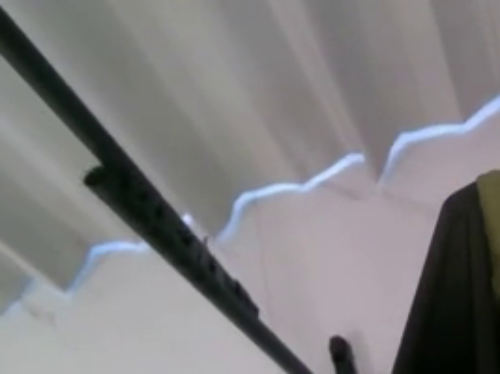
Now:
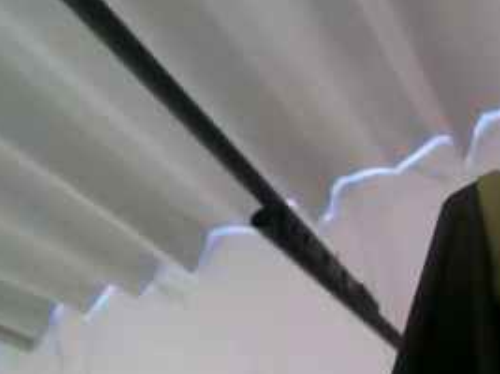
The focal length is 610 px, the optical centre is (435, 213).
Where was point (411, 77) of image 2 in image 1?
[322, 83]
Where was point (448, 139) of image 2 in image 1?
[362, 157]
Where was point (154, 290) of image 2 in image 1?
[19, 311]
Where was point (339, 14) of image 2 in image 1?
[245, 5]
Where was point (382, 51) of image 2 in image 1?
[292, 52]
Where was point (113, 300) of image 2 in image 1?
out of view
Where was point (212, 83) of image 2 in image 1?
[96, 70]
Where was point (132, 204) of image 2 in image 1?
out of view
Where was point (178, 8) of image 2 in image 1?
out of view
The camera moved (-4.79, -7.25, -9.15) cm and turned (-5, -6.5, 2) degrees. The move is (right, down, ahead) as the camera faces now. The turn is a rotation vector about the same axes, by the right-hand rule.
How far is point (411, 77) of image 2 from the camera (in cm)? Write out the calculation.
Match in image 1: (322, 83)
Lens distortion: small
Corrected for the turn = (322, 83) rotated by (5, 6.5, -2) degrees = (385, 31)
Disparity in y = 31 − 77 = -46 px
Pixels from centre = 31 − 213 = -182 px
Depth = (focal length × move down − pixels from centre × move ahead) ÷ disparity = (610 × (-7.25) − (-182) × (-9.15)) ÷ (-46) = (-4422.5 − 1665.3) ÷ (-46) = -6087.8 ÷ (-46) = 132.3 cm
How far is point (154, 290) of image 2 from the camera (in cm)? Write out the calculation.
Match in image 1: (19, 311)
Lens distortion: too large to triangulate
Estimated depth ≈ 162.1 cm
